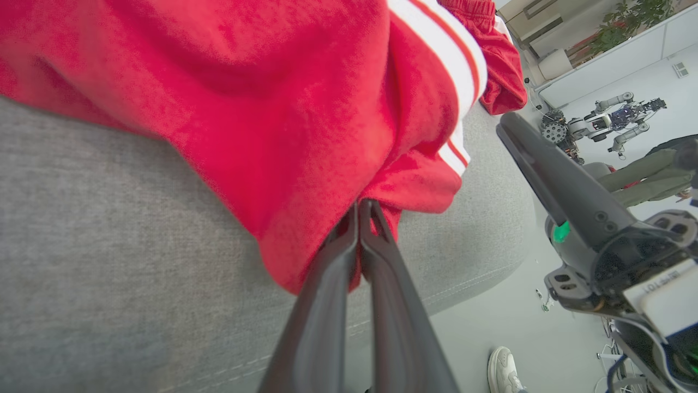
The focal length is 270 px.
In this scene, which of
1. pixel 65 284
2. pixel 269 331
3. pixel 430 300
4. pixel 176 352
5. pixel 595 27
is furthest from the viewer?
pixel 595 27

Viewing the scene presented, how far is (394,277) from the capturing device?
0.068 metres

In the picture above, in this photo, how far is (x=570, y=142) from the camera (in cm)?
207.9

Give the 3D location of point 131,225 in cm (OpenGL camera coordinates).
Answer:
(-7.2, -1.2, -8.6)

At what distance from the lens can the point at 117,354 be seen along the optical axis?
0.084m

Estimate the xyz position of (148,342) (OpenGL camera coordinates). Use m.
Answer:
(-0.071, -0.054, -0.090)

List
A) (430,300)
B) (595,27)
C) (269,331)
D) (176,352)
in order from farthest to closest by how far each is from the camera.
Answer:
(595,27) → (430,300) → (269,331) → (176,352)

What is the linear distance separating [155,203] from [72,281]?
0.032 meters

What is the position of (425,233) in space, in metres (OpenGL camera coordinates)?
(0.058, -0.035, -0.205)

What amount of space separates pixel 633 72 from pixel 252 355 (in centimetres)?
346.0

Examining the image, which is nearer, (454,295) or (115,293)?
(115,293)

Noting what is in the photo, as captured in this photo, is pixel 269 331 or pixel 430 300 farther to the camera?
pixel 430 300

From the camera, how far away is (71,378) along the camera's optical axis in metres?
0.076

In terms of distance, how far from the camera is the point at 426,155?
117mm

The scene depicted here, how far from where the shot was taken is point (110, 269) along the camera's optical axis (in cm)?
8.3

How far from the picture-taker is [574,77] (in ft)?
7.555

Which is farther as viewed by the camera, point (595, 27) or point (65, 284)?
point (595, 27)

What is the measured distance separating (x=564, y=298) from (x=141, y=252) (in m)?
0.199

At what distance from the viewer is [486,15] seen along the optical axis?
0.927 feet

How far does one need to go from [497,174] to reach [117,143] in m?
0.352

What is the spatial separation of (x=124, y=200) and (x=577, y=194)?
189 millimetres

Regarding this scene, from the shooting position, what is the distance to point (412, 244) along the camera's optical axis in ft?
0.632

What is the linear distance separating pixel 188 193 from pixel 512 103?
35.0 centimetres
